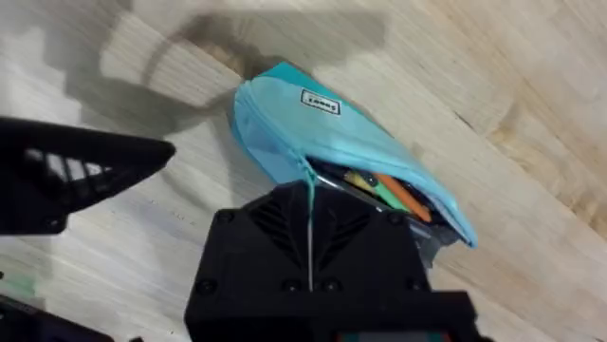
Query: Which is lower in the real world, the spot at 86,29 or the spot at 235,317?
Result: the spot at 86,29
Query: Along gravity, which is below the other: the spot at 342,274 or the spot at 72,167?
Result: the spot at 72,167
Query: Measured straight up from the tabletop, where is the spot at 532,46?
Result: 0.0 inches
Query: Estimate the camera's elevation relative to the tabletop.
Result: 12.1 inches
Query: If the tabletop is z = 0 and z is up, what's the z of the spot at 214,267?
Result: 8.2 inches
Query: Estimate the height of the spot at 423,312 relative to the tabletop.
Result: 9.5 inches
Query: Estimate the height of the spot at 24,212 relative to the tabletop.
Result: 6.3 inches
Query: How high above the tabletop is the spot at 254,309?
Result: 9.0 inches
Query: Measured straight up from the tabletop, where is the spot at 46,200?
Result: 6.2 inches
